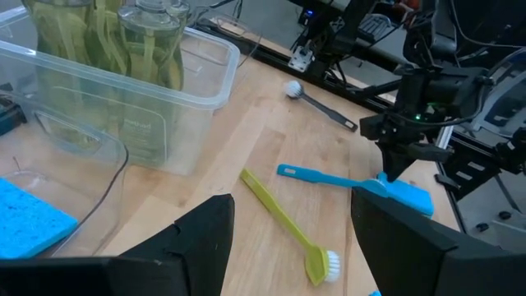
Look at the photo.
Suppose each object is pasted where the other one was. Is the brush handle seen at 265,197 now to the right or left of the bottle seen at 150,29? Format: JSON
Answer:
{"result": "left"}
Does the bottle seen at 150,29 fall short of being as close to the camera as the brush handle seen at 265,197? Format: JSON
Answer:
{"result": "no"}
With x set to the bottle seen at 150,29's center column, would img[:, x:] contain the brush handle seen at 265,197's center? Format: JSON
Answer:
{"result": "yes"}
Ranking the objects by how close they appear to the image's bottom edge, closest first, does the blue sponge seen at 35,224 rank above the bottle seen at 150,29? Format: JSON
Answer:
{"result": "yes"}
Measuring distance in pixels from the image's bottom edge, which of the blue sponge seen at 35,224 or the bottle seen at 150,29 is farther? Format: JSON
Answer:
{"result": "the bottle"}
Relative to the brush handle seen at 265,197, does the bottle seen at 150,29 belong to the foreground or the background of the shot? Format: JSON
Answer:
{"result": "the foreground"}
